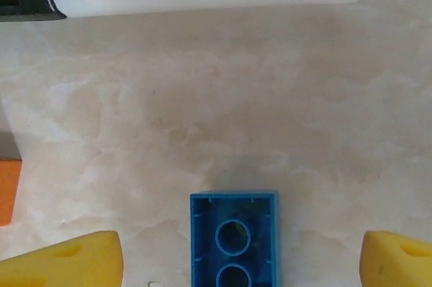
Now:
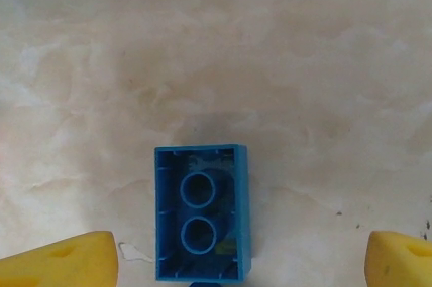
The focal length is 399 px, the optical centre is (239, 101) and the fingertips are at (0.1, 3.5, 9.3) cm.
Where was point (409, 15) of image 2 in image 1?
out of view
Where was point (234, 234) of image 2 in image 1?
[270, 282]
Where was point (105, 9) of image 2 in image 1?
[135, 48]
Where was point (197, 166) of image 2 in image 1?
[231, 212]
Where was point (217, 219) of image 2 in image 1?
[252, 267]
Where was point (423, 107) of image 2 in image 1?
out of view
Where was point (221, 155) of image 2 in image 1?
[256, 202]
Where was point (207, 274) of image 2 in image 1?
out of view
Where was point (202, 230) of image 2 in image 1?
[237, 277]
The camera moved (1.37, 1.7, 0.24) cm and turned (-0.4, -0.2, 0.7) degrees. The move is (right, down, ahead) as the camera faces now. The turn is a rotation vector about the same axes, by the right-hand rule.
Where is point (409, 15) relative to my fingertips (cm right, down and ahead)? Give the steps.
Match in image 1: out of view, so can't triangulate
Depth by eye ≈ 15.9 cm
Right of the camera = (x − centre x) × depth ÷ focal length = (409 − 239) × 15.9 ÷ 399 = 6.8 cm
Down from the camera = (y − centre y) × depth ÷ focal length = (15 − 101) × 15.9 ÷ 399 = -3.4 cm
Offset = (right, down, depth) − fingertips = (6.8, -3.4, 15.9) − (0.1, 3.5, 9.3) = (6.7, -6.9, 6.6) cm
Is that point where the fingertips would close? no
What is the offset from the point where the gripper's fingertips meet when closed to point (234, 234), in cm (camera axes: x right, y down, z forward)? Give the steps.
Match in image 1: (270, 282)
Lens distortion: small
Without the rotation = (270, 282) rotated by (0.4, 0.2, -0.7) degrees = (273, 278)
Parallax in y = 278 − 234 = 44 px
Pixels from centre = 278 − 101 = 177 px
Depth = (focal length × move down − pixels from centre × move ahead) ÷ parallax = (399 × 1.7 − 177 × 0.24) ÷ 44 = (678.3 − 42.48) ÷ 44 = 635.82 ÷ 44 = 14.5 cm
Right of the camera = (x − centre x) × depth ÷ focal length = (234 − 239) × 14.5 ÷ 399 = -0.2 cm
Down from the camera = (y − centre y) × depth ÷ focal length = (234 − 101) × 14.5 ÷ 399 = 4.8 cm
Offset = (right, down, depth) − fingertips = (-0.2, 4.8, 14.5) − (0.1, 3.5, 9.3) = (-0.3, 1.3, 5.2) cm
Is that point where the fingertips would close? no
